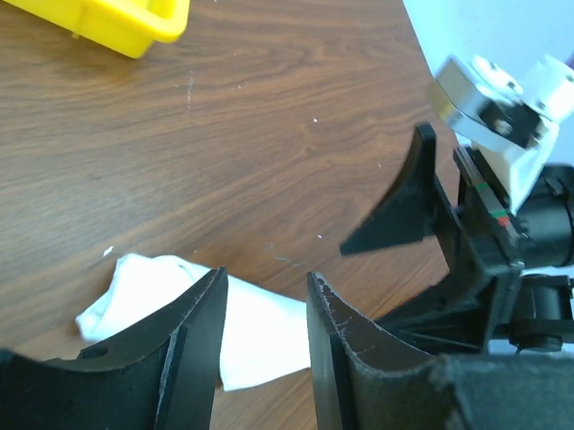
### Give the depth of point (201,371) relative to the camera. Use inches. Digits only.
3.9

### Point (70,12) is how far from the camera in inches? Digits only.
10.1

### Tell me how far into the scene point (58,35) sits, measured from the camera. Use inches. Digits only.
10.8

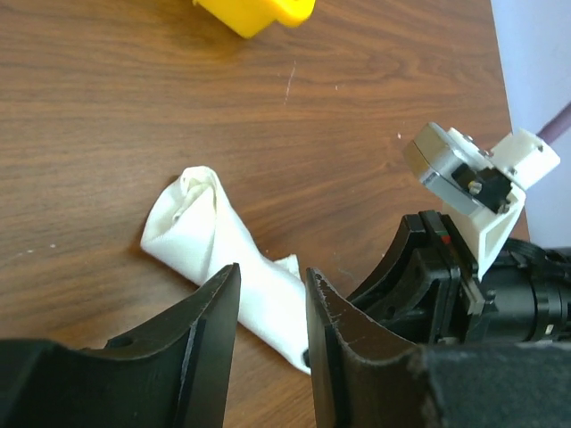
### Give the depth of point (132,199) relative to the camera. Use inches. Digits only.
8.3

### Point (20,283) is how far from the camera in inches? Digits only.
6.9

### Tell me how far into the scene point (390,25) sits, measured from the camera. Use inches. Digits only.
16.0

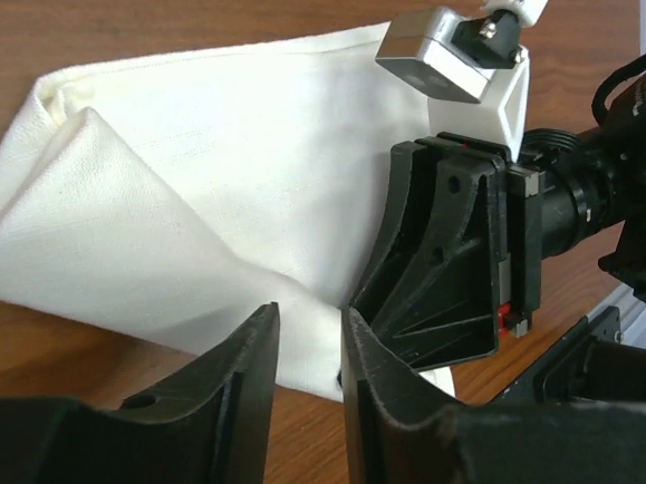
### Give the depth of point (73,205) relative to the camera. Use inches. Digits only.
5.7

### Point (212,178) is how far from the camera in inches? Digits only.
7.7

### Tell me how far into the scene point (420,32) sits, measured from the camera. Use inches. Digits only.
6.8

